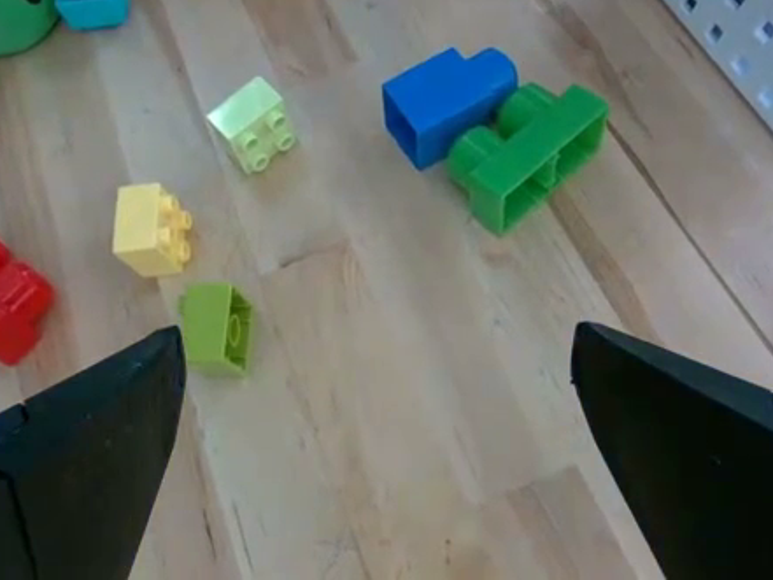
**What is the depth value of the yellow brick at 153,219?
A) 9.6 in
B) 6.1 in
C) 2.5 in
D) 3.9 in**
A

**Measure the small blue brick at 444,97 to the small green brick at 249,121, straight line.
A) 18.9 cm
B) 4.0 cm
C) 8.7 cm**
C

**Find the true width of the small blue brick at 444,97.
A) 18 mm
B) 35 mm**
B

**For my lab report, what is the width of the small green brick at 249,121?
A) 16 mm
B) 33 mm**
B

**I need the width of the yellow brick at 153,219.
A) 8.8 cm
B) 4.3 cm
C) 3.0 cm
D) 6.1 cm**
C

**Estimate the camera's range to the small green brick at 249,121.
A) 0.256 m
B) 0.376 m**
A

